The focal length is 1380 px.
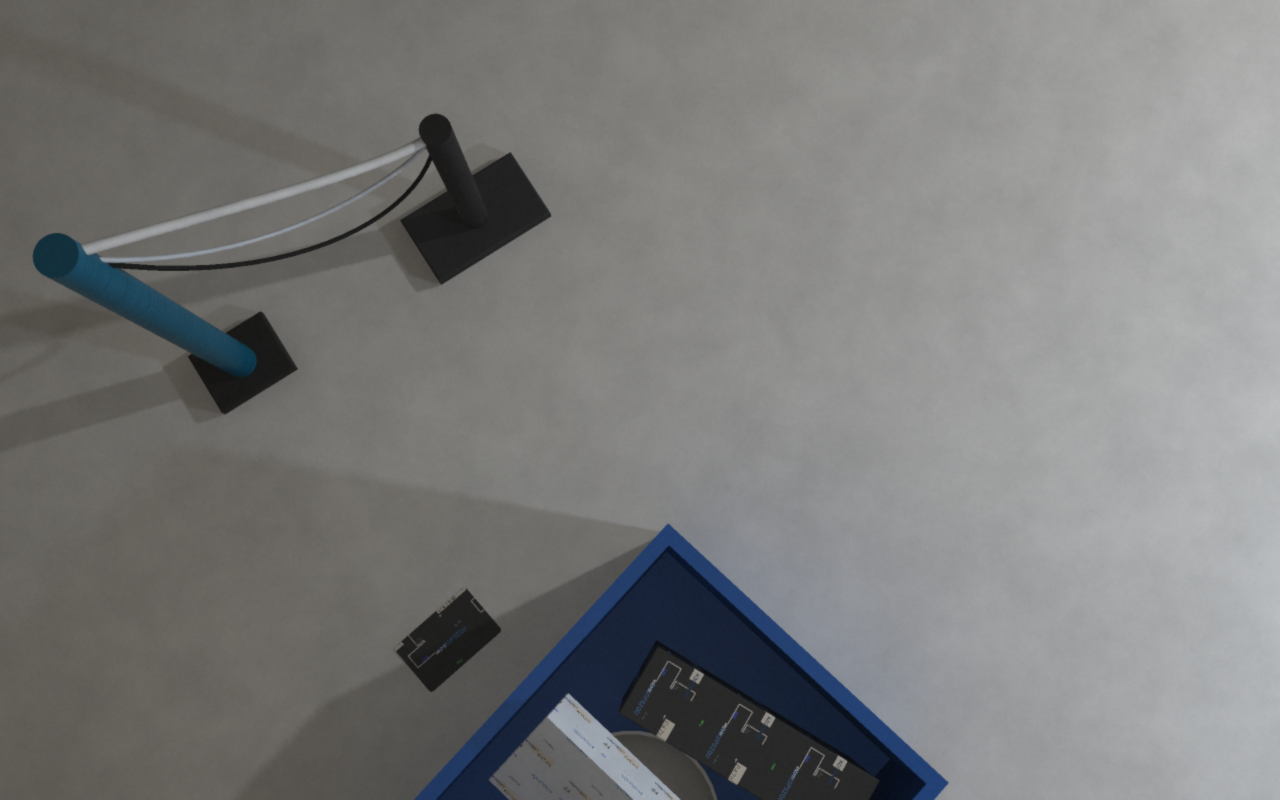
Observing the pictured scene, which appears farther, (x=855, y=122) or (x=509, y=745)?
(x=855, y=122)

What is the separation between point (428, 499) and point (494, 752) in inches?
9.41

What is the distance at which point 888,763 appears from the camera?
1246 millimetres

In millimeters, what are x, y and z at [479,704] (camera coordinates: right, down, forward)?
(-147, 278, 1266)

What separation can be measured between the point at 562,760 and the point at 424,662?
0.794 feet

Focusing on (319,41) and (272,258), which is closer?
(272,258)

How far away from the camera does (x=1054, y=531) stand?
50.58 inches

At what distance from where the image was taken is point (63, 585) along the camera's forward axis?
1.284 m

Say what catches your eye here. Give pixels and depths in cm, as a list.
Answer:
- card (447,639): 127.4 cm

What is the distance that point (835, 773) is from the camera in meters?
1.092

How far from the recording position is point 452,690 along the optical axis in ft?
4.161

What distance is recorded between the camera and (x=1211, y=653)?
4.160ft

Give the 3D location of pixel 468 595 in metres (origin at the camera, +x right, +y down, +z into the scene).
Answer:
(-0.158, 0.181, 1.279)

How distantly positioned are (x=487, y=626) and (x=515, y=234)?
0.368 m

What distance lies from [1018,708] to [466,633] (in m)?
0.509

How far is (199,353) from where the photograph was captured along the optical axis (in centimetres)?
117.0

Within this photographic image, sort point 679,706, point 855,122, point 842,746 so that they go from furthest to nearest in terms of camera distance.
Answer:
point 855,122, point 842,746, point 679,706

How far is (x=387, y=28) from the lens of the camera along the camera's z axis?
135.8 centimetres
